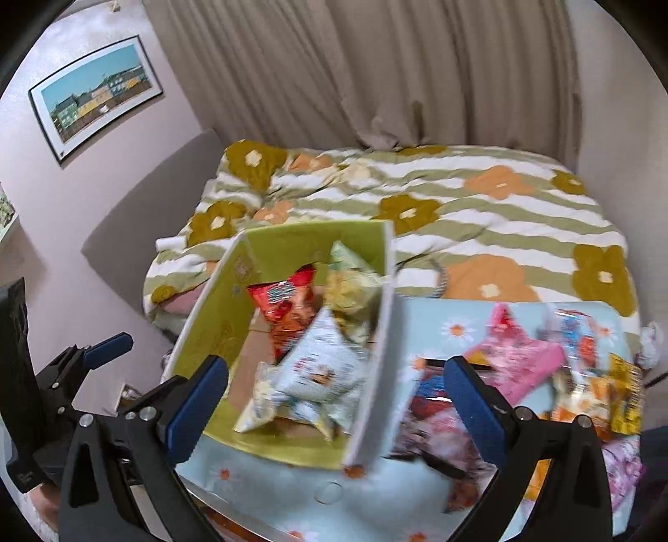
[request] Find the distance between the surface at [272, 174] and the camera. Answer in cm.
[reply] 108.9
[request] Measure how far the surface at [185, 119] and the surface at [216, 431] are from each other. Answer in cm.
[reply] 171.2
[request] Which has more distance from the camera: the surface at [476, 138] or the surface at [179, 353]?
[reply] surface at [476, 138]
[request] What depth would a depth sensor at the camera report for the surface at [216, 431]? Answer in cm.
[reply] 23.8
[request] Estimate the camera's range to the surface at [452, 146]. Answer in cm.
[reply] 103.9
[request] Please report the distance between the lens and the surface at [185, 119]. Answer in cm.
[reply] 115.1
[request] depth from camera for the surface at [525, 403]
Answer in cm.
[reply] 24.0
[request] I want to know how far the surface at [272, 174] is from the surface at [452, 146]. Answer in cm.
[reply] 89.4
